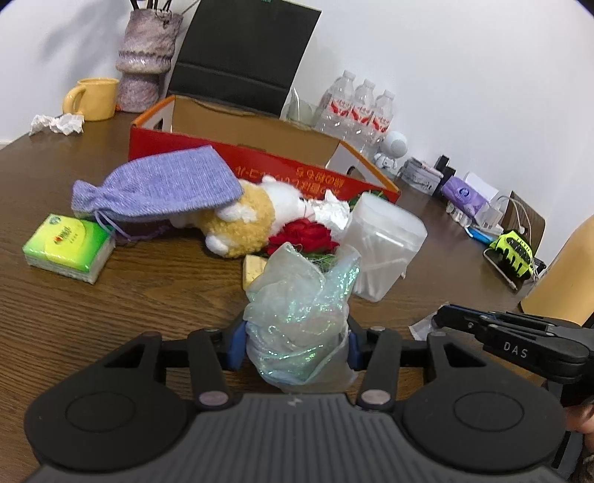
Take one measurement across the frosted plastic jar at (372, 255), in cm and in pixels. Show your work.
True size ≈ 9.0 cm
Opposite edges: (354, 294), (397, 206)
Size in pixels = √((397 − 354)² + (294 − 206)²) = 98 px
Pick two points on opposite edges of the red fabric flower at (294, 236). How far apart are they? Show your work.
True size ≈ 5.2 cm
Opposite edges: (270, 237), (331, 235)
Size in pixels = √((331 − 270)² + (237 − 235)²) = 61 px
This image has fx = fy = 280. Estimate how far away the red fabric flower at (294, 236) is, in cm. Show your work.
Depth = focal length × true size ÷ size in pixels = 280 × 5.2 ÷ 61 = 23.9 cm
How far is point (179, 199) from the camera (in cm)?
18.7
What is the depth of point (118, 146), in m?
0.335
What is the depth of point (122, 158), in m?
0.307
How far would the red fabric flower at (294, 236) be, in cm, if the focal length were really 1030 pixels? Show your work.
Depth = focal length × true size ÷ size in pixels = 1030 × 5.2 ÷ 61 = 87.8 cm
